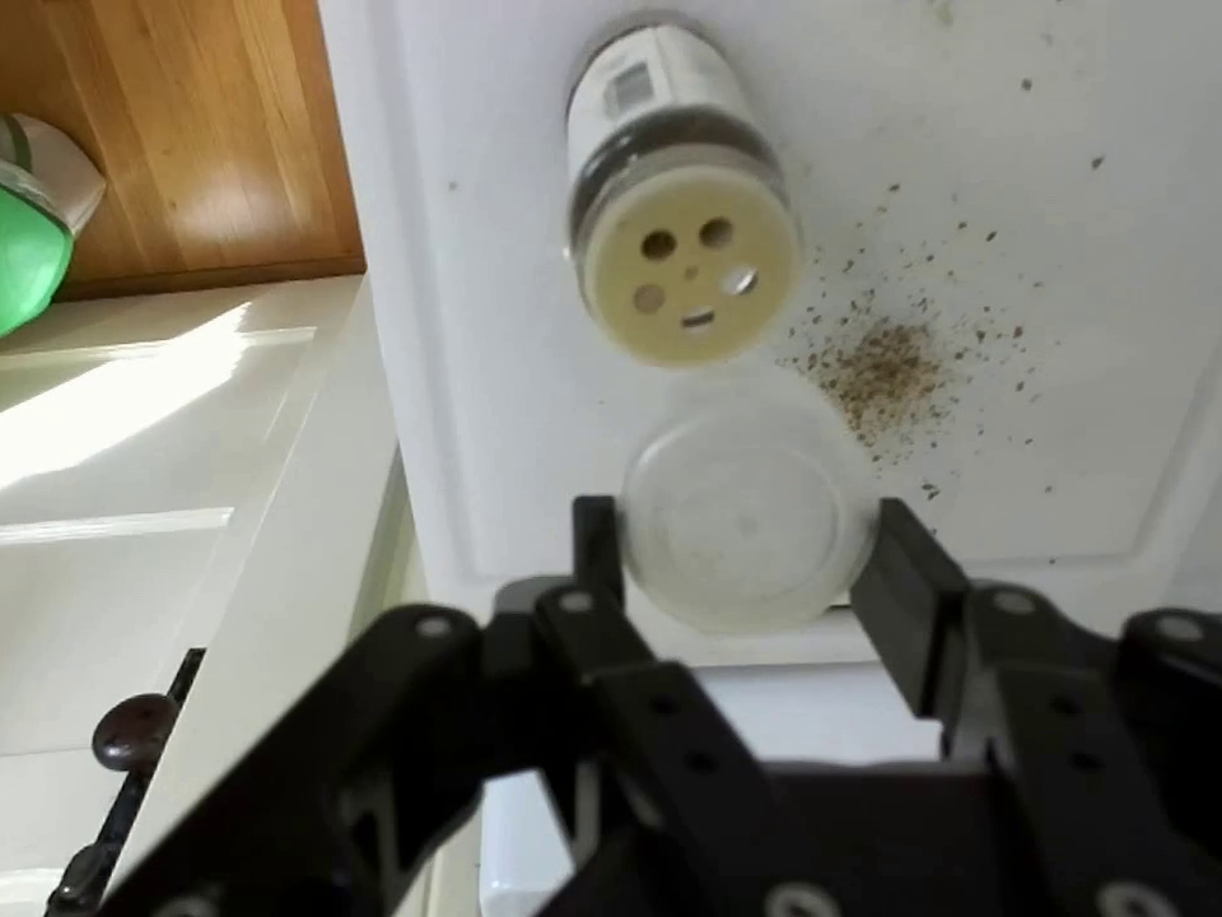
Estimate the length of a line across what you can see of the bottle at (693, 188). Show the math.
Actual size ≈ 3.9 cm
Edges: (569, 227), (776, 163)
Size in pixels = √((776 − 569)² + (227 − 163)²) = 217 px
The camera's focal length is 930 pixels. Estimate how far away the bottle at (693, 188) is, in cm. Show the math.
Distance from the camera = focal length × actual size / size in pixels = 930 × 3.9 / 217 = 16.7 cm
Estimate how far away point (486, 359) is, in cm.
30.2
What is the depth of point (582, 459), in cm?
32.5
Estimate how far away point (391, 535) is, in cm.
66.6
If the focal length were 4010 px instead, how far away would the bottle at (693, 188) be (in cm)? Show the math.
Distance from the camera = focal length × actual size / size in pixels = 4010 × 3.9 / 217 = 72.1 cm
